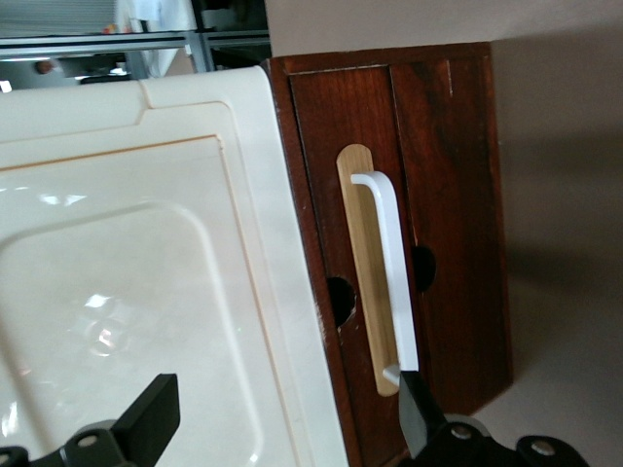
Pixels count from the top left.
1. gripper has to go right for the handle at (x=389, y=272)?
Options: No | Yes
Yes
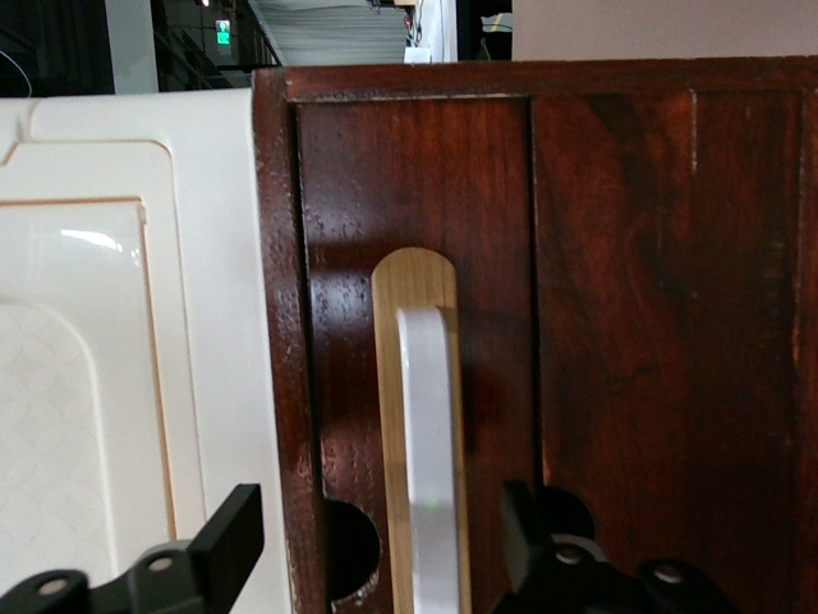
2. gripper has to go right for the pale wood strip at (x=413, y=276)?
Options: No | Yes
Yes
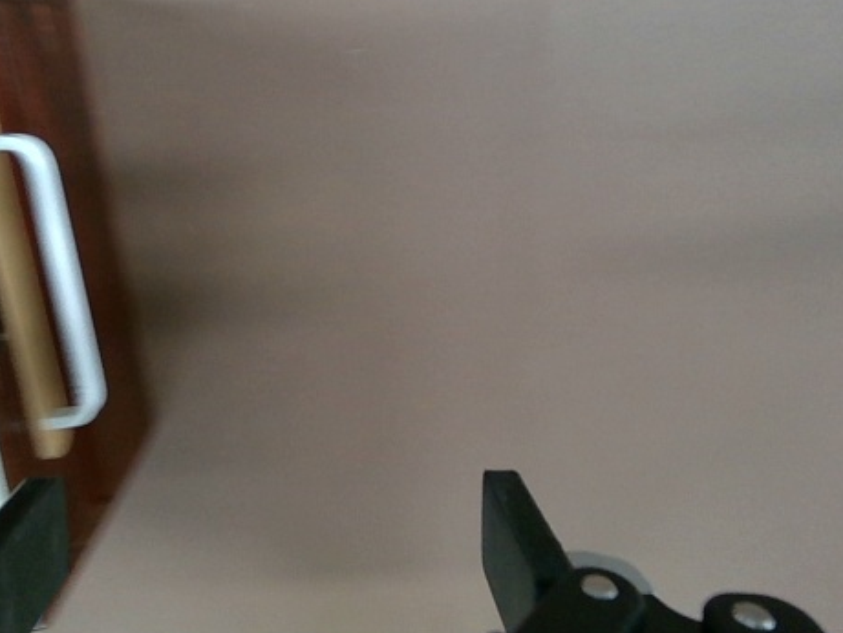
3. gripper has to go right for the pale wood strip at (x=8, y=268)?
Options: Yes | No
No
